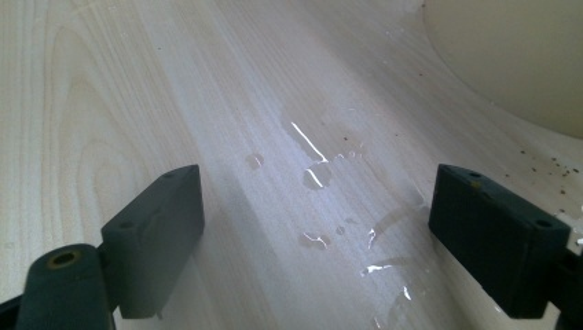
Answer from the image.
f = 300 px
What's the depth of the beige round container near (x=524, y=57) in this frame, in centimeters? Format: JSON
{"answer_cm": 11.2}
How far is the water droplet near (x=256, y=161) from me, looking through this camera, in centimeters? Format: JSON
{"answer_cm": 11.6}
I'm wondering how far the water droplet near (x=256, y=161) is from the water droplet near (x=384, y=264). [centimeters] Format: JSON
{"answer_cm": 5.8}
